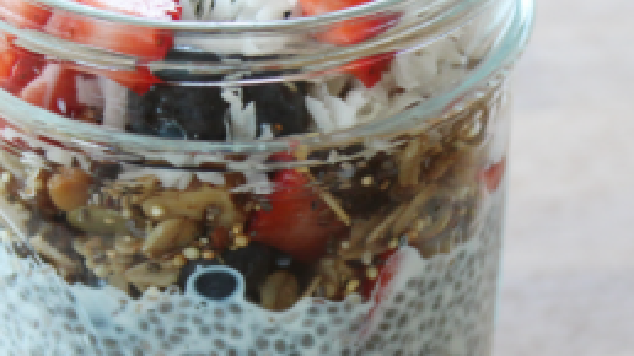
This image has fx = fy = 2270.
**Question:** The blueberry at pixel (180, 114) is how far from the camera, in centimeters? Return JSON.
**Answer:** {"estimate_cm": 34.0}

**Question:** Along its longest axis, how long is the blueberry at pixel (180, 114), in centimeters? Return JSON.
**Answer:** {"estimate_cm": 1.4}

